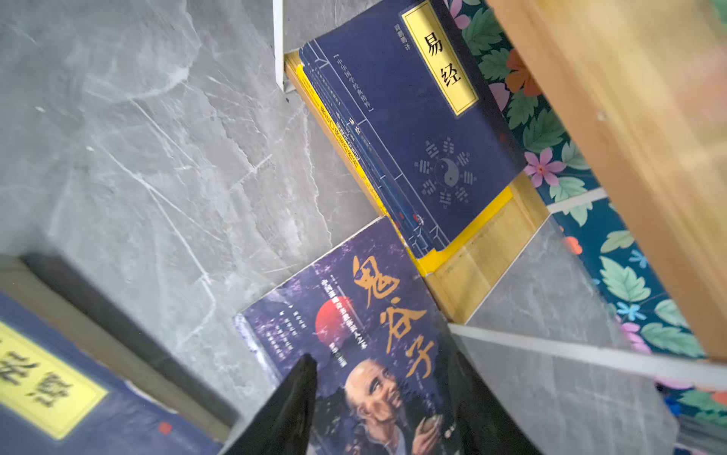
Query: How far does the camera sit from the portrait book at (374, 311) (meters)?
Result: 0.228 meters
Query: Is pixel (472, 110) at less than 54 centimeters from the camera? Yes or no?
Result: Yes
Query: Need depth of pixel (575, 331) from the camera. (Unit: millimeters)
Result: 357 millimeters
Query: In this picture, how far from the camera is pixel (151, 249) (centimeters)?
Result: 19.7 centimeters
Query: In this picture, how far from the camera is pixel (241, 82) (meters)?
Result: 0.250 meters
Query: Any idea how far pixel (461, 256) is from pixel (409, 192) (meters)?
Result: 0.096 meters
